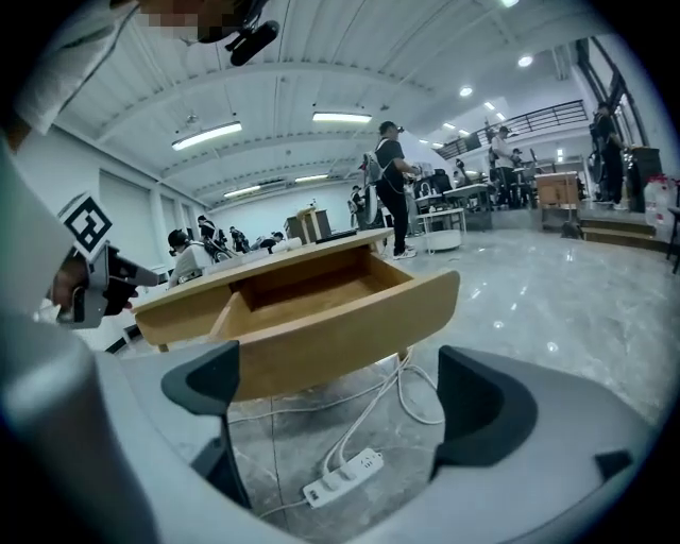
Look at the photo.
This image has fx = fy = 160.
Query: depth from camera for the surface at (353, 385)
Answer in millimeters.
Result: Looks like 450 millimeters.
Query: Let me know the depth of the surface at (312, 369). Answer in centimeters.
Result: About 18.7 centimeters from the camera.
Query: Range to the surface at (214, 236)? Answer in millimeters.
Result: About 2857 millimeters.
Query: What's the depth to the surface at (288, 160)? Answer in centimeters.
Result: About 405.1 centimeters.
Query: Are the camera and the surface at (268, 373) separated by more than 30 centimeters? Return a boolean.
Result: False
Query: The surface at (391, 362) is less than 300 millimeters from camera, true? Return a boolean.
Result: False
